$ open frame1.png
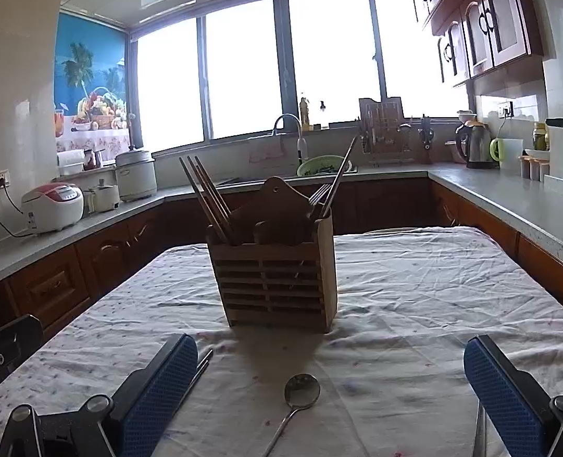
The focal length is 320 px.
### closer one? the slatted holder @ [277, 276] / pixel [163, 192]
the slatted holder @ [277, 276]

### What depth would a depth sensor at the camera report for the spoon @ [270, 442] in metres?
0.22m

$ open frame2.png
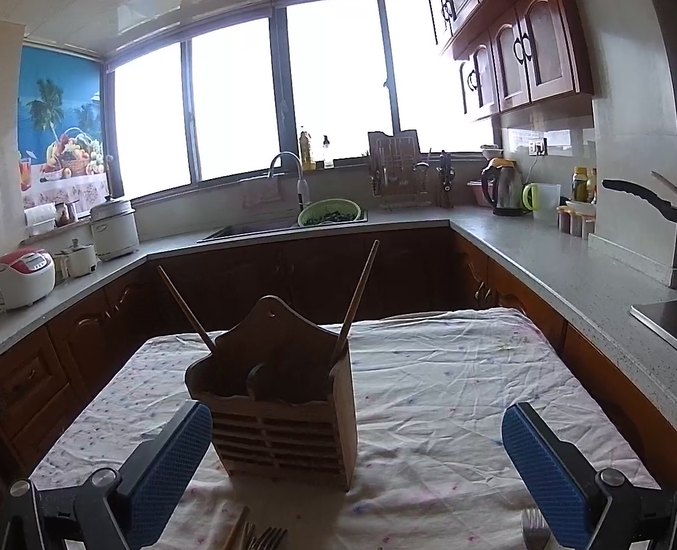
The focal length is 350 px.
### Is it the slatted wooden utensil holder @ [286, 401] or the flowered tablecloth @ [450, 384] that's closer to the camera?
the slatted wooden utensil holder

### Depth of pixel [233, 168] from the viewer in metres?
2.16m

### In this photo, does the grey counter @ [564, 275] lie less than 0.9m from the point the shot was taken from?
yep

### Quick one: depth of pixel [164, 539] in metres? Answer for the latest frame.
0.24m

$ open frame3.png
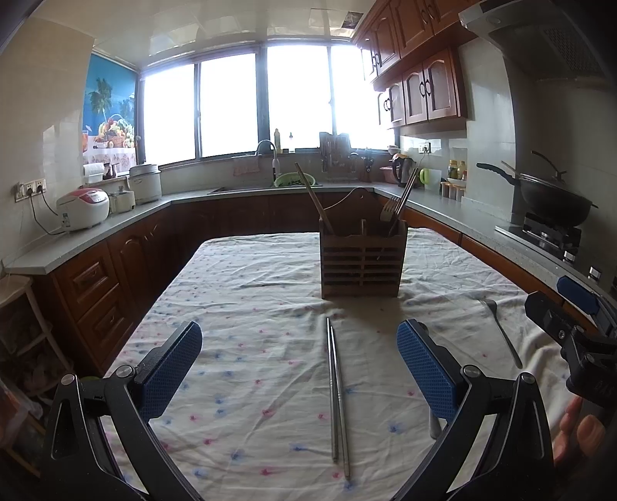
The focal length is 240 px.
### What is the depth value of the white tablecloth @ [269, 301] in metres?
0.41m

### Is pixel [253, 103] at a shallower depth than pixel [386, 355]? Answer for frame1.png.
nope

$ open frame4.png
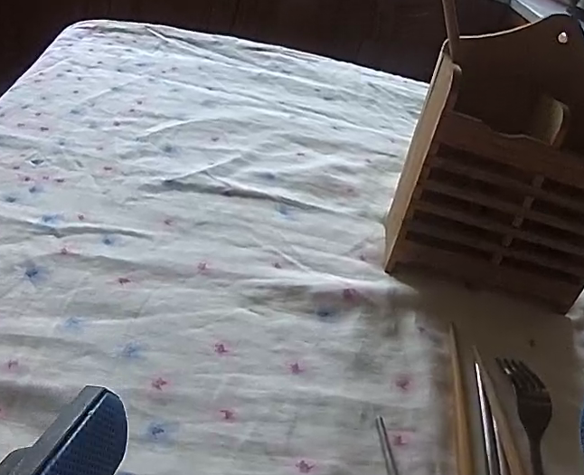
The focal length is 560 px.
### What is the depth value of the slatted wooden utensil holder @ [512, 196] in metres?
0.32m

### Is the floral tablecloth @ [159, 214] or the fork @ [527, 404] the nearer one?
the fork

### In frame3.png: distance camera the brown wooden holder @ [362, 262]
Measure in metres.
0.38m

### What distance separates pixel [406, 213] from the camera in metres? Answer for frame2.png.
1.62m

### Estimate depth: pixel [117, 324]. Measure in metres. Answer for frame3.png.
0.87m

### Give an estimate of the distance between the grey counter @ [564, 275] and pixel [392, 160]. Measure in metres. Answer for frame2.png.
1.26m

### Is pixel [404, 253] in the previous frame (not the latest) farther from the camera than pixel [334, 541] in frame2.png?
yep

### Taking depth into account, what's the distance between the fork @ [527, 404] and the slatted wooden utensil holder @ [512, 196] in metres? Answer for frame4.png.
0.12m

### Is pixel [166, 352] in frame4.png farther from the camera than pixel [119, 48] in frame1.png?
nope

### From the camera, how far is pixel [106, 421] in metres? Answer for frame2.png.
0.42m

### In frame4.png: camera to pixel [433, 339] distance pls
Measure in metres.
0.32m

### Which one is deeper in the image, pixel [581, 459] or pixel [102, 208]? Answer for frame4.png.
pixel [102, 208]

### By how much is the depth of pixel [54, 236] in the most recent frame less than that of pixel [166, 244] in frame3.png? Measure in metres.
1.13m

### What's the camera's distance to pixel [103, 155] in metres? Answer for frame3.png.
1.39m

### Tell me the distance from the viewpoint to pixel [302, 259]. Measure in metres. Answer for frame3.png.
0.57m

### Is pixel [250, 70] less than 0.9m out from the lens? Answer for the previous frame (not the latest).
nope

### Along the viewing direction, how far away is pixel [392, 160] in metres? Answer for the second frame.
1.74m

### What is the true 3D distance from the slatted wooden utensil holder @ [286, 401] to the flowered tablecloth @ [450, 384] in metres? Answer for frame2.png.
0.26m

